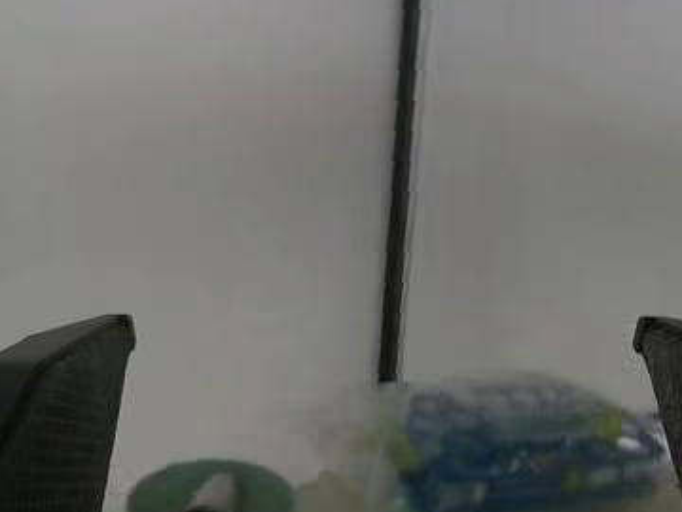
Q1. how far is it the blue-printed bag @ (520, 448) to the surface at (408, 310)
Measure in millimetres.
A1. 384 millimetres

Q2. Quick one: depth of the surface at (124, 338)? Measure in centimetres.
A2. 9.9 centimetres

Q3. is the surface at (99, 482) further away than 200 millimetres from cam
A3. No

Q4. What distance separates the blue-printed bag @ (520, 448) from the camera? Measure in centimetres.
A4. 65.4 centimetres

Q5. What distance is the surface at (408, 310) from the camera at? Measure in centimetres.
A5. 102.0 centimetres

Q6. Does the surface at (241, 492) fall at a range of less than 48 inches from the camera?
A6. Yes

